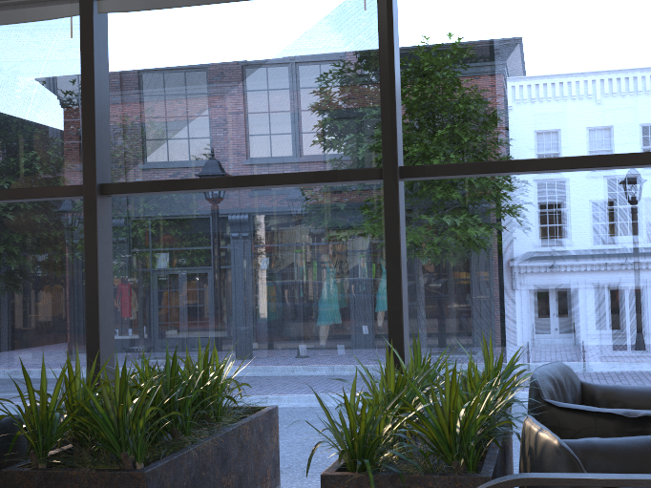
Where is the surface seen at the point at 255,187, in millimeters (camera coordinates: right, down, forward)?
(-461, -373, 5653)

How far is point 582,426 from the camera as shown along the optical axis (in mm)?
4120

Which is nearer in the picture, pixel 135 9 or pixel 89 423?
pixel 89 423

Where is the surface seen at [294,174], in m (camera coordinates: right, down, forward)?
(-0.20, -0.45, 5.52)

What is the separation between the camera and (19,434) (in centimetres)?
403

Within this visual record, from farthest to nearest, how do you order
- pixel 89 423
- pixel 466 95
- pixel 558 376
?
1. pixel 466 95
2. pixel 558 376
3. pixel 89 423

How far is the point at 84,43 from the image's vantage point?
19.3 ft

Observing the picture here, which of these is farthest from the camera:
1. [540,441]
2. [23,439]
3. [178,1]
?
[178,1]

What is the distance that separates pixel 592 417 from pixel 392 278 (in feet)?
5.28

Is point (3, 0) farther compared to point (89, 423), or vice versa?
point (3, 0)

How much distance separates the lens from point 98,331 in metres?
5.78

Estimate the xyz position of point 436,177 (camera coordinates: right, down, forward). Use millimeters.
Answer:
(703, -422, 5312)

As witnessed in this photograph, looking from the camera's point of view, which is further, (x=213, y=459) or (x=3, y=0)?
(x=3, y=0)

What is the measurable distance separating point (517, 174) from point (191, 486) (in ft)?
8.87

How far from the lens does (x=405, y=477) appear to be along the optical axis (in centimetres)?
340

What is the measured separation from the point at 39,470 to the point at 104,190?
8.08ft

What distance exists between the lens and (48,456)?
4.14 m

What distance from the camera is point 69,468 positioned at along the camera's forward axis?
12.6 feet

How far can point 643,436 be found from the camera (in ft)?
12.2

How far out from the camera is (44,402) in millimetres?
3886

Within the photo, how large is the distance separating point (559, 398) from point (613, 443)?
0.87m

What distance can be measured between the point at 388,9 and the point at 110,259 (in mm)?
2538

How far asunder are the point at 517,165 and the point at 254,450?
2.33m
